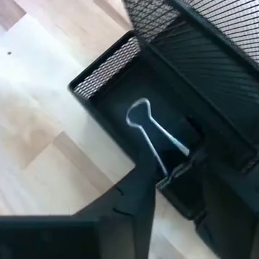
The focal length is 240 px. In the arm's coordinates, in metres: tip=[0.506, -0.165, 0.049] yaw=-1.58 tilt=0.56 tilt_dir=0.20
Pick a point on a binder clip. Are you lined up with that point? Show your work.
Binder clip: pixel (158, 147)
Spot straight below the gripper: (186, 170)
Gap right in the picture ≈ -0.018 m
Gap up in the picture ≈ 0.016 m
Picture right, in the arm's axes = (cos(yaw), sin(yaw)) = (cos(-1.58), sin(-1.58)) = (-0.009, -1.000)
Picture up, in the arm's axes = (-sin(yaw), cos(yaw)) = (1.000, -0.009)
Move = gap right × picture right + gap up × picture up = -0.018 × (-0.009, -1.000) + 0.016 × (1.000, -0.009) = (0.016, 0.018) m
New position = tip + move = (0.506, -0.165) + (0.016, 0.018) = (0.522, -0.147) m
Distance to move = √(0.016² + 0.018²) = 0.024 m
Lined up (within 0.02 m)? 0.024 ≥ 0.02, so no
